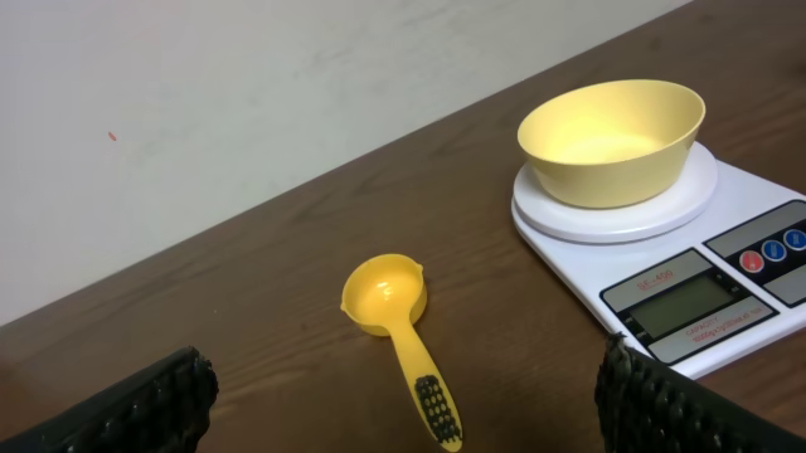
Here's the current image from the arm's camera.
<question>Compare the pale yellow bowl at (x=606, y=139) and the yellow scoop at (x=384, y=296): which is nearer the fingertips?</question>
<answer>the yellow scoop</answer>
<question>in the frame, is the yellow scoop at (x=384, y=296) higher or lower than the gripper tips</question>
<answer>higher</answer>
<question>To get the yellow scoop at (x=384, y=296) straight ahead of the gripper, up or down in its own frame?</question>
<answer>down</answer>
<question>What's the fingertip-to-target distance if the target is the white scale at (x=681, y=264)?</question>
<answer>9 inches</answer>
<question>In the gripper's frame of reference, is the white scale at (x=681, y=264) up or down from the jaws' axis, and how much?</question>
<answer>2 inches down</answer>
